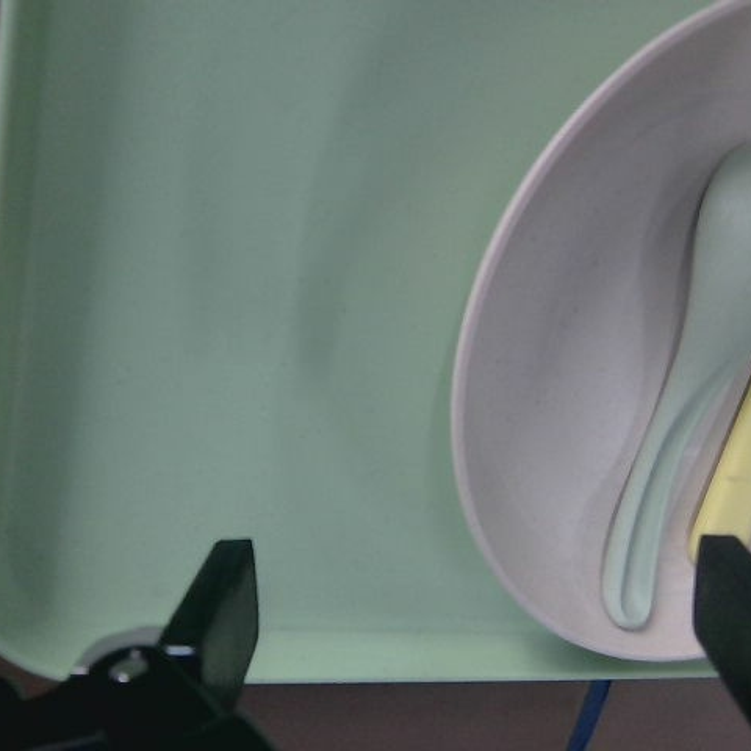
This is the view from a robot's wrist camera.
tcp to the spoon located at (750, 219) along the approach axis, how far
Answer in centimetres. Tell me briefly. 4.8 cm.
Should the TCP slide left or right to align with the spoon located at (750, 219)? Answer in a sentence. It's right for the spoon located at (750, 219).
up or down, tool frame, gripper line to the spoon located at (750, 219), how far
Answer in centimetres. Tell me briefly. Looks like 7.1 cm up.
